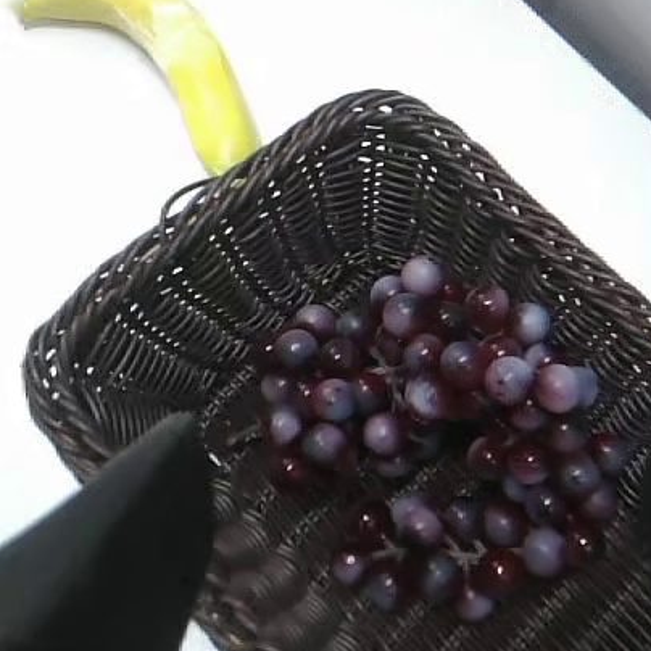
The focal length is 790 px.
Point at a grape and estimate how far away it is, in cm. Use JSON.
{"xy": [510, 374], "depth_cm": 29.6}
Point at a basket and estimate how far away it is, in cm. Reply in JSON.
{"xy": [369, 184], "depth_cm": 35.3}
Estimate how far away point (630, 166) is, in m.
0.426
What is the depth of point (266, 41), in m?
0.447
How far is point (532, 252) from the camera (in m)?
0.316
